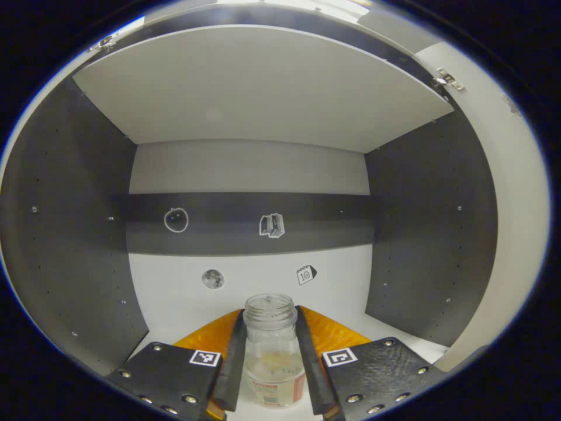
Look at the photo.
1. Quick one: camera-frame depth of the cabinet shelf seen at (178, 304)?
About 26.7 centimetres.
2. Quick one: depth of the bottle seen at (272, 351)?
About 9.4 centimetres.
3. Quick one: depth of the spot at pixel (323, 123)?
About 27.8 centimetres.
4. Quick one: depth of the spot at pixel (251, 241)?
About 31.9 centimetres.
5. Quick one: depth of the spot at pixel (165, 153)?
About 28.6 centimetres.
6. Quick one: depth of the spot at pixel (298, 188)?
About 35.2 centimetres.
